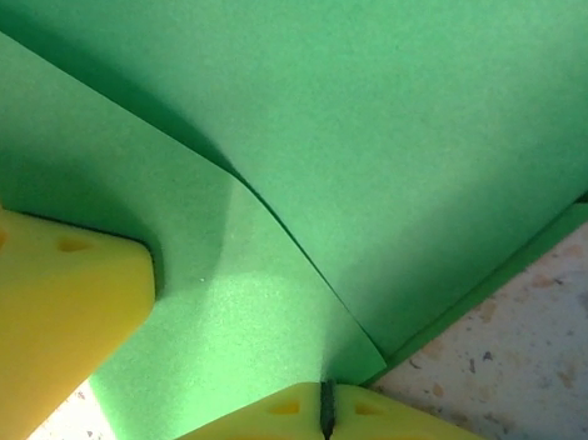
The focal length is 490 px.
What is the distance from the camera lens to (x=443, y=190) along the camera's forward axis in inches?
2.67

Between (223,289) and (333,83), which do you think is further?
(223,289)

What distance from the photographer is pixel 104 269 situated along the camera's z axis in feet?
0.264

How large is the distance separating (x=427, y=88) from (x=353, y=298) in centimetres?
3.6

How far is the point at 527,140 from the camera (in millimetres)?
60

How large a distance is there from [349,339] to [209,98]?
4.7 centimetres

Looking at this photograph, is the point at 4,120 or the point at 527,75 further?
the point at 4,120

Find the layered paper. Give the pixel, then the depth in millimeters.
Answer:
[395,111], 68 millimeters

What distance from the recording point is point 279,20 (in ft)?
0.240

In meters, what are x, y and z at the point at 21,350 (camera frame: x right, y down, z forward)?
(-0.038, 0.018, 0.070)

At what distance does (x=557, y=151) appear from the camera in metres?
0.059

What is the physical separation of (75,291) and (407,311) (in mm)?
52

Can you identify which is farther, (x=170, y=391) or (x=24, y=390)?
(x=170, y=391)

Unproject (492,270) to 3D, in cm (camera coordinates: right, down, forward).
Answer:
(2.8, 0.7, 6.9)

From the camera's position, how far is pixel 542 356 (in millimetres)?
67

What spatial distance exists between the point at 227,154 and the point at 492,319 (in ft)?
0.165

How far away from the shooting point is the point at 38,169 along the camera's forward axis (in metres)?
0.084

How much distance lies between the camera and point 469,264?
7.0cm
